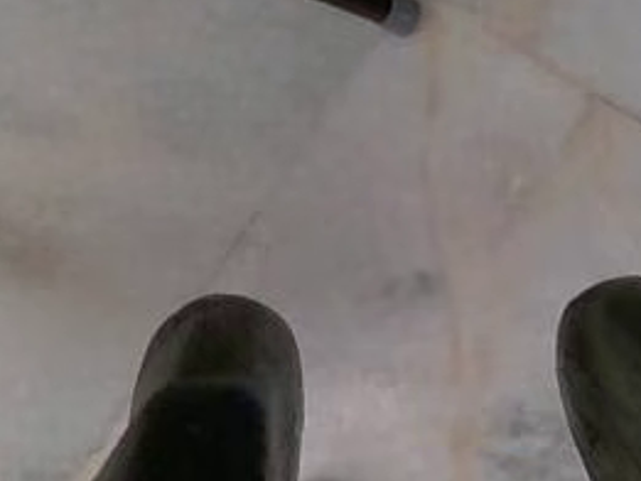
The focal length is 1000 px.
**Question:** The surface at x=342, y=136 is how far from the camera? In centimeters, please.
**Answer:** about 66.5 centimeters

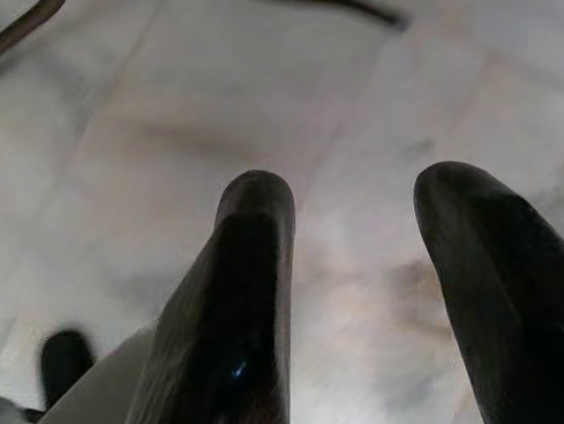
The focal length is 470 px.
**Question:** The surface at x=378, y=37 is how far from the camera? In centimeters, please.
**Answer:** about 68.0 centimeters

